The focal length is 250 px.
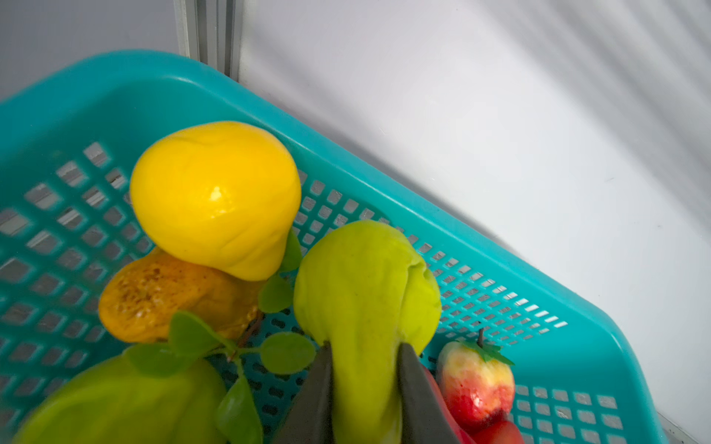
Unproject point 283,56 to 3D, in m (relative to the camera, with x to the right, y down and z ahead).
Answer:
(-0.070, -0.140, 0.231)

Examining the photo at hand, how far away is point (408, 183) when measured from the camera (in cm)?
27.4

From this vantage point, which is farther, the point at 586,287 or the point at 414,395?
the point at 586,287

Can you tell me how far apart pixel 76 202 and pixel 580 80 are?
28.5cm

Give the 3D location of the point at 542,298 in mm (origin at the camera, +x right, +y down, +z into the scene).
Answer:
(122, 50, 167)

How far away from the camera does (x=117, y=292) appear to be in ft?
0.303

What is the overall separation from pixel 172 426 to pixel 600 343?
0.262 metres

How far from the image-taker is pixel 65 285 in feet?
0.363

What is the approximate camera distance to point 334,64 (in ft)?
0.718

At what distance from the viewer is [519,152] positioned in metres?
0.211

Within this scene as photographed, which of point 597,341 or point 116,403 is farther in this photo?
point 597,341

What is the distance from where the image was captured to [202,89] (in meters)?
0.108

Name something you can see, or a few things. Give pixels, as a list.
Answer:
- green fruit (366, 284)

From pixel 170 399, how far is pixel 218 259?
0.059 meters

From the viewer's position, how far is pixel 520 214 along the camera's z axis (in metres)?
0.249

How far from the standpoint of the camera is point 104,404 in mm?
91

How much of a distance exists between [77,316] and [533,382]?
0.301 m

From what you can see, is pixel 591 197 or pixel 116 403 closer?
pixel 116 403
